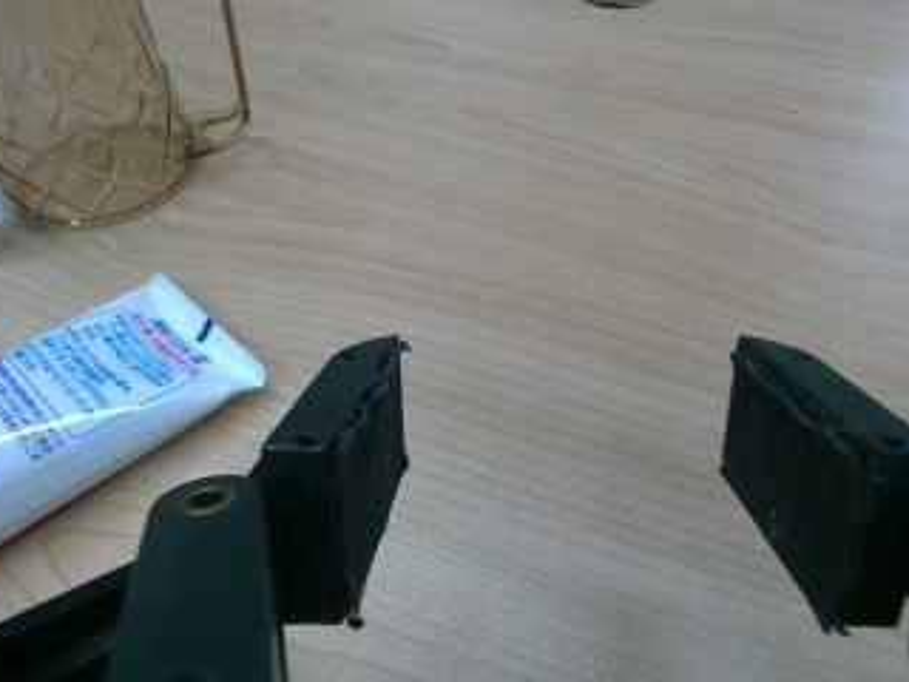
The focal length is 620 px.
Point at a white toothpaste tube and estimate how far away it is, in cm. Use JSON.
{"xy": [52, 416], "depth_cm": 15.0}
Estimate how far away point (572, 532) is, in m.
0.158
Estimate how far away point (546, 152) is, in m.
0.263
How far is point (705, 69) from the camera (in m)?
0.309
